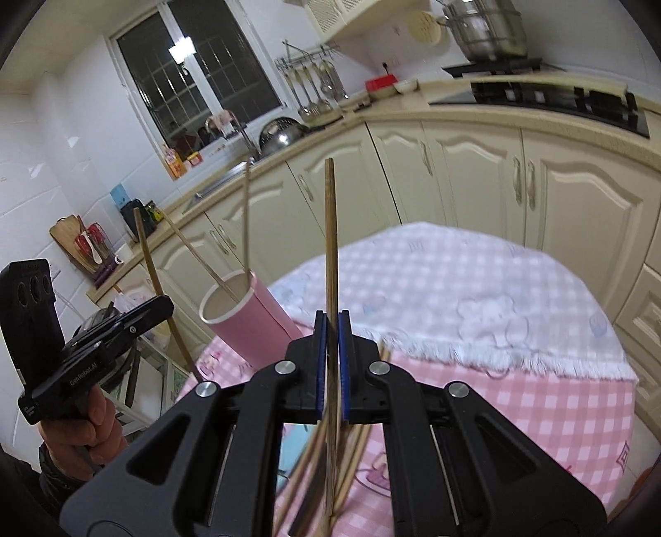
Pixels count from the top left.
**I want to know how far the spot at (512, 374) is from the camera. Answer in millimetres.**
Roughly 168 millimetres

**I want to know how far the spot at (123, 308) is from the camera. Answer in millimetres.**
Roughly 909 millimetres

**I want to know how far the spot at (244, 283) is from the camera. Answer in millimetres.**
Roughly 283 millimetres

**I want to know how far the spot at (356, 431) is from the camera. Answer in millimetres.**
Roughly 193 millimetres

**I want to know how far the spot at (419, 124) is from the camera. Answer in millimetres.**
Roughly 800 millimetres

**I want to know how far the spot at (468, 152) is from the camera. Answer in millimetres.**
Roughly 670 millimetres

